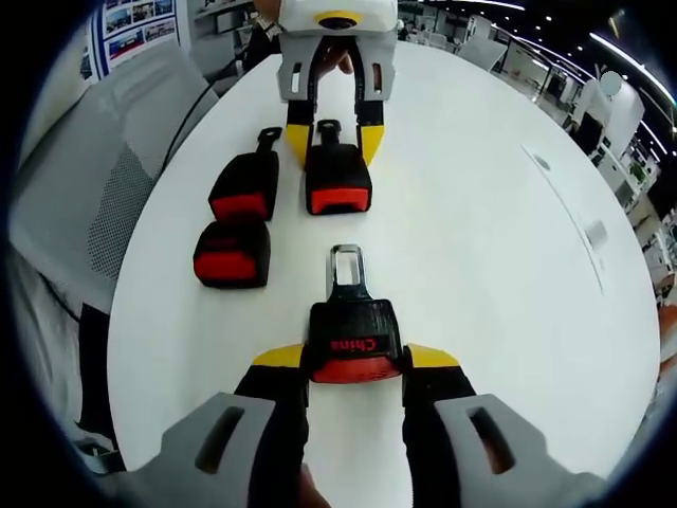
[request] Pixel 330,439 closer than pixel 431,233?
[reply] yep
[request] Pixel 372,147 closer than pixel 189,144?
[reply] yep
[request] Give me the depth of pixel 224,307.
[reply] 5.5 inches
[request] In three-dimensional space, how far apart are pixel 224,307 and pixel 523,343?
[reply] 9.3 inches
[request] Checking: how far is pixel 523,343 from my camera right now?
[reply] 5.2 inches
